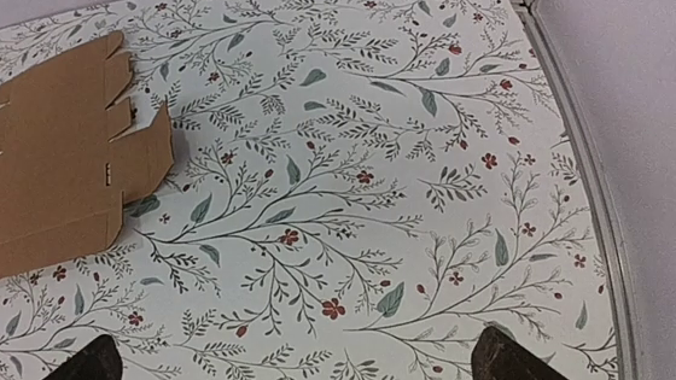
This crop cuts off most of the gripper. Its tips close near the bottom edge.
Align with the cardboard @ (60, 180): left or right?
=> Left
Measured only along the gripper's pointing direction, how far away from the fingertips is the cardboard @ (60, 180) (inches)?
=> 12.2 in
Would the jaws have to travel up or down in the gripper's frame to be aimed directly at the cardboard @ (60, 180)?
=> Down
